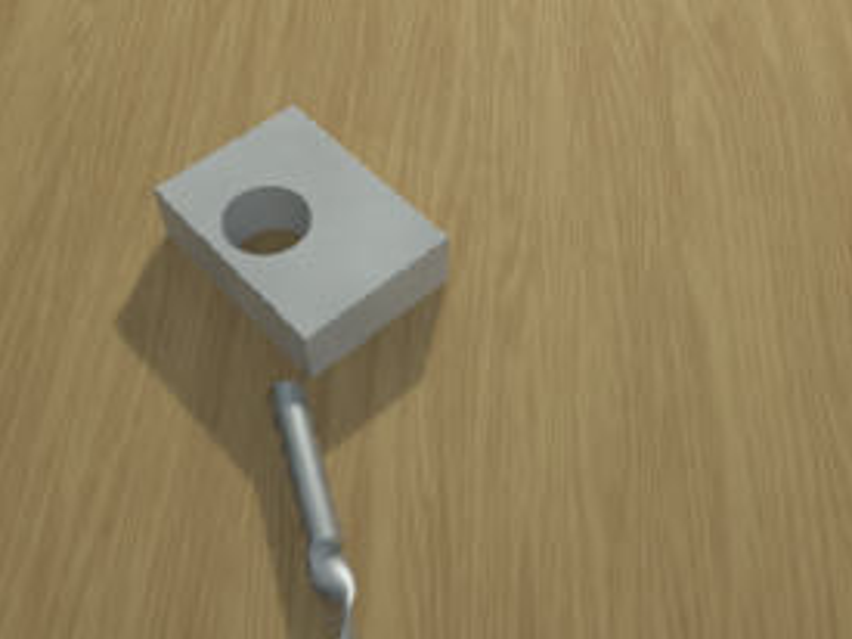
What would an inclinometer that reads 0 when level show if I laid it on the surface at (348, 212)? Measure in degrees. 0°
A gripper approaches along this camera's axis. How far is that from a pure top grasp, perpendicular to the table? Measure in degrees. 35°
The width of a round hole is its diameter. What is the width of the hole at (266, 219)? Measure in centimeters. 2.9 cm
